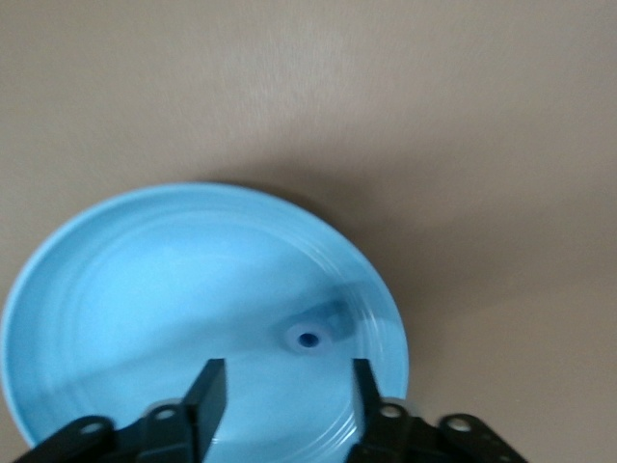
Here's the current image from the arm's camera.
does the gripper need to shift right to line up with the blue plate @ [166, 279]
Return a boolean. False
Up-down offset from the TCP line to the blue plate, per the wrist camera? Up by 3.8 centimetres
Tell me the along-axis distance from the gripper's tips to the blue plate. 2.6 centimetres
